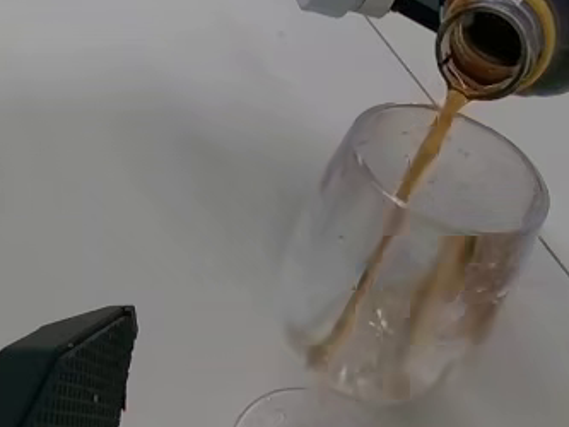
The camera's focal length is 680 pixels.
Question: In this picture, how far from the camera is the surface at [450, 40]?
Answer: 18.0 cm

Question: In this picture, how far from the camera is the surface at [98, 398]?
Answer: 8.5 cm

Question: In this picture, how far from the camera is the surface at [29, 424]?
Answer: 6.4 cm

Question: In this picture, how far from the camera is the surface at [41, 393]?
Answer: 6.8 cm

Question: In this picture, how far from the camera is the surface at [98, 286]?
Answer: 34.0 cm

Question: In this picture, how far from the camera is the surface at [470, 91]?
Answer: 18.7 cm

